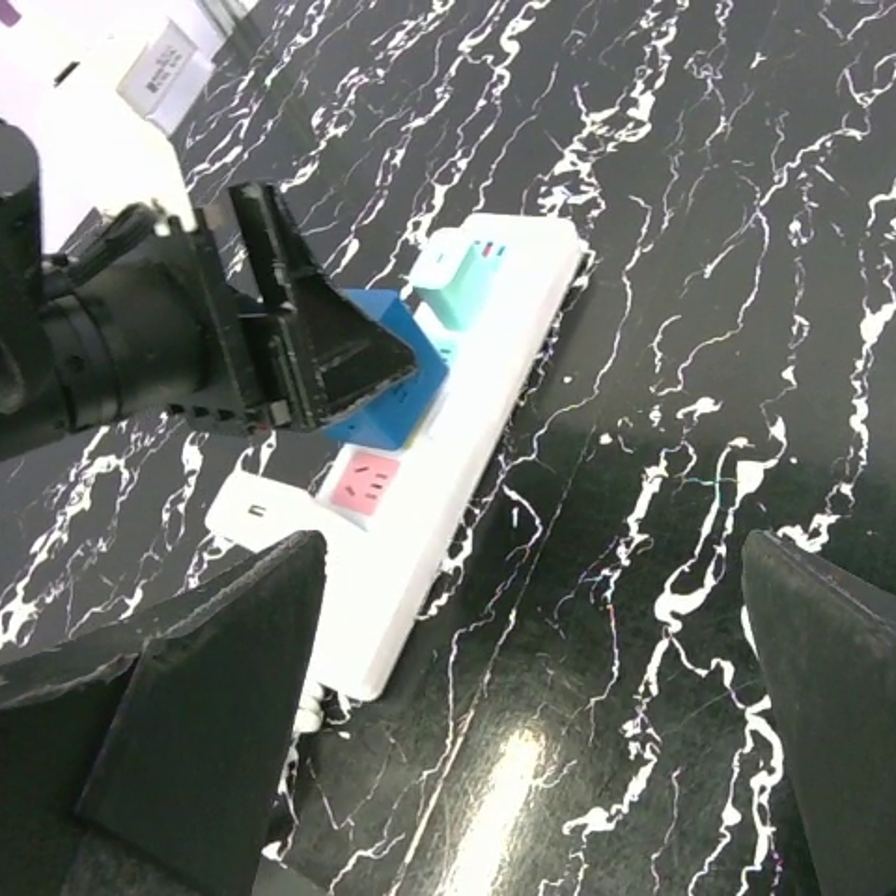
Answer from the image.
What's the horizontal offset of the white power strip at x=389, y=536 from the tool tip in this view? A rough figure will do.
I'd say 8 cm to the left.
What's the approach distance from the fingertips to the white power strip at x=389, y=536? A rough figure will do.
Around 13 cm forward.
